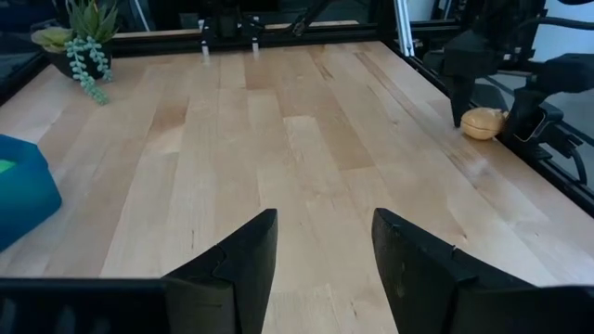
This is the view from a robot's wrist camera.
Operator: What is the remaining forward travel for the fingers to reach the blue tupperware? (Unit: mm)
Robot: 152 millimeters
Operator: Find the left/right offset of the blue tupperware relative to the tips of the gripper. (Unit: mm)
Robot: left 259 millimeters
